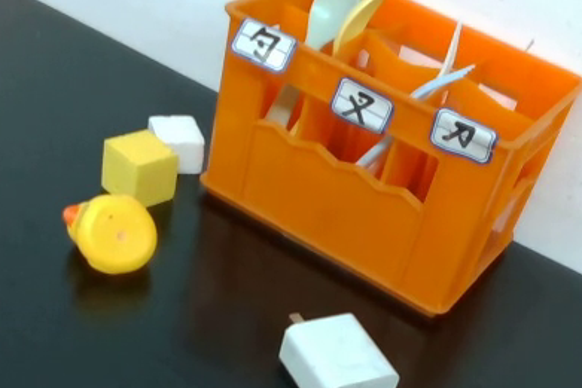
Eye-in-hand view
For the holder, the width is 22 cm.
From the viewpoint of this photo, the holder is 57 cm away.
